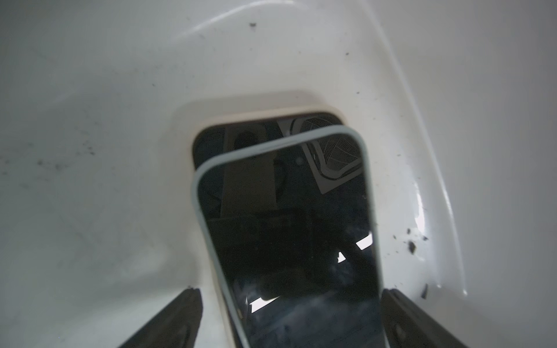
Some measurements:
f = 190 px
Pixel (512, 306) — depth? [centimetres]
10.4 cm.
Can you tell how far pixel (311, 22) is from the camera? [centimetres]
8.3 cm.
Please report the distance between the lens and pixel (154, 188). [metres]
0.085 m.
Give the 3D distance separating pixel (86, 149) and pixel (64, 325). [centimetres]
7.7 cm.
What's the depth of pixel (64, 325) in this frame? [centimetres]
8.8 cm.
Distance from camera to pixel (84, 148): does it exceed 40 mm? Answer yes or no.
Yes.
